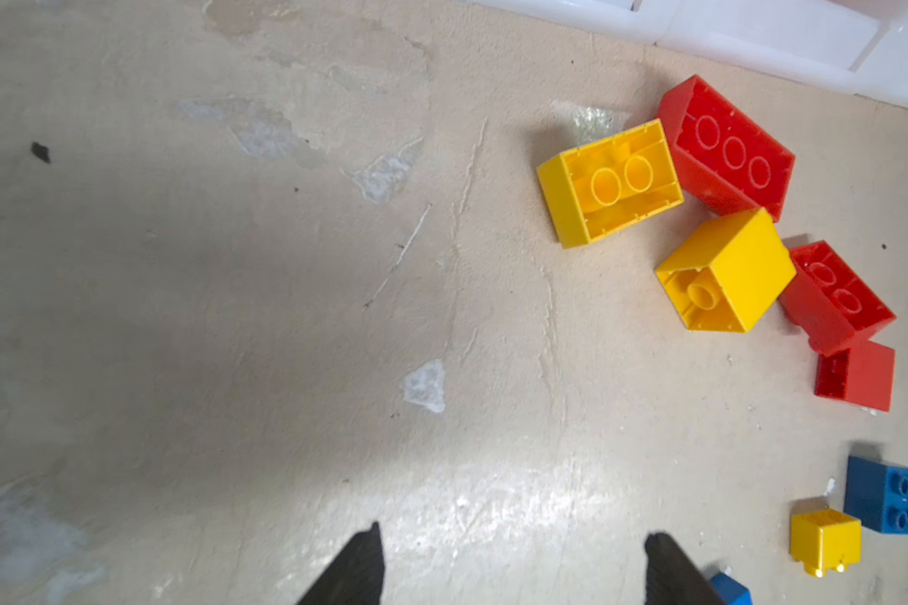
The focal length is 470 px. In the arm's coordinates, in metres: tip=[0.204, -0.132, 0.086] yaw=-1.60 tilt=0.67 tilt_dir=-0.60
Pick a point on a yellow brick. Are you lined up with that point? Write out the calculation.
Yellow brick: pixel (725, 276)
Where the gripper would land, going straight down: (427, 470)
Offset right in the picture ≈ 0.107 m
Offset up in the picture ≈ 0.065 m
Picture right, in the arm's axes = (cos(yaw), sin(yaw)) = (cos(-1.60), sin(-1.60)) = (-0.029, -1.000)
Picture up, in the arm's axes = (-sin(yaw), cos(yaw)) = (1.000, -0.029)
Move = offset right · picture right + offset up · picture up = 0.107 · (-0.029, -1.000) + 0.065 · (1.000, -0.029) = (0.062, -0.109) m
Goal = tip + move = (0.204, -0.132) + (0.062, -0.109) = (0.266, -0.241) m
Length of the move = √(0.062² + (-0.109)²) = 0.125 m
Lined up (within 0.02 m)? 0.125 ≥ 0.02, so no
